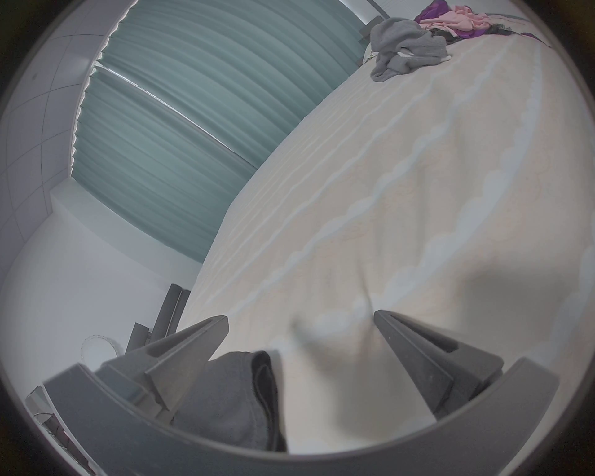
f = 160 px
Along the optical axis, what's the offset from pixel (294, 376) to pixel (297, 267)?
A. 1.2 inches
B. 2.5 inches
Answer: B. 2.5 inches
I want to know how far pixel (429, 128) is from the camera.
A. 7.7 inches
B. 4.1 inches
C. 14.5 inches
Answer: B. 4.1 inches
Looking at this photo, what's the depth of pixel (182, 248)?
A. 146.7 inches
B. 77.0 inches
Answer: B. 77.0 inches
